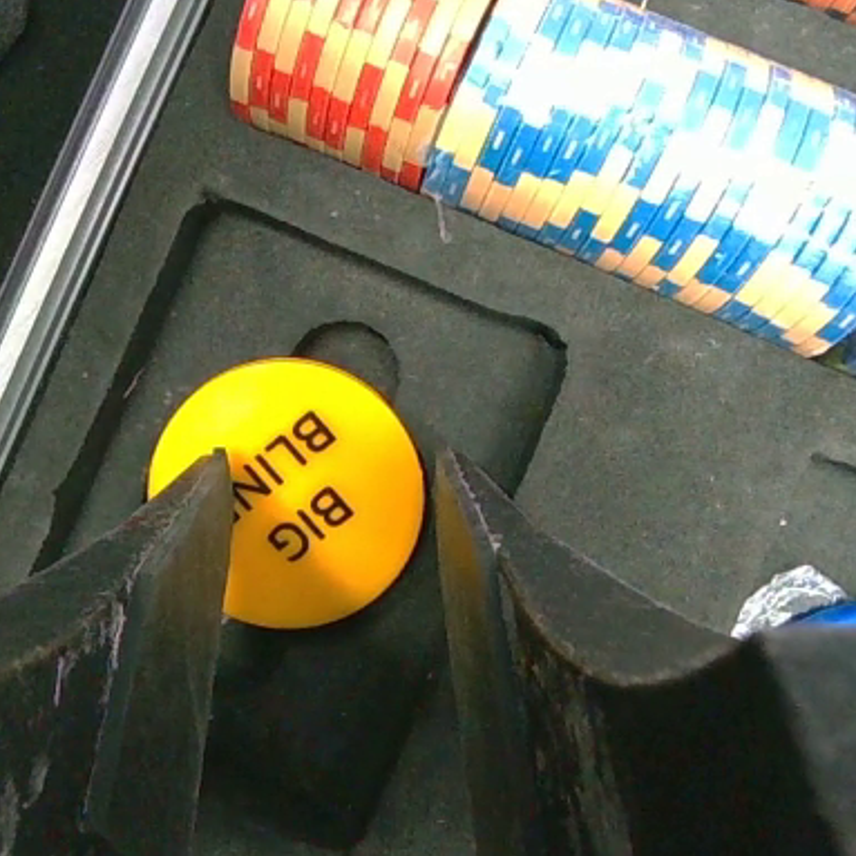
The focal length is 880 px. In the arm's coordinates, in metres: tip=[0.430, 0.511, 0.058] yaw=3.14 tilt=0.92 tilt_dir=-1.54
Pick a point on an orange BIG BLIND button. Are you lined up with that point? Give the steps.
Orange BIG BLIND button: pixel (327, 477)
Where the gripper would land if lowered straight down: (335, 474)
Error right in the image: about -0.002 m
Error up in the image: about 0.000 m
Image right, in the arm's axes = (cos(yaw), sin(yaw)) = (cos(3.14), sin(3.14)) = (-1.000, 0.002)
Image up, in the arm's axes = (-sin(yaw), cos(yaw)) = (-0.002, -1.000)
Move = error right * image right + error up * image up = -0.002 * (-1.000, 0.002) + 0.000 * (-0.002, -1.000) = (0.002, 0.000) m
Target = tip + move = (0.430, 0.511) + (0.002, 0.000) = (0.432, 0.511) m
Distance to move = sqrt(0.002^2 + 0.000^2) = 0.002 m
Lined up (within 0.02 m)? 0.002 < 0.02, so yes
